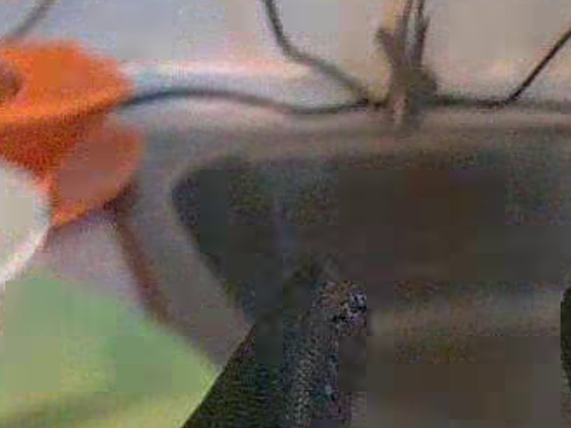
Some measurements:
* **depth to the spot at pixel (x=236, y=28):** 0.578 m.
* **the spot at pixel (x=273, y=331) z-depth:** 0.081 m.
* **distance camera to the spot at pixel (x=111, y=241):** 0.346 m.
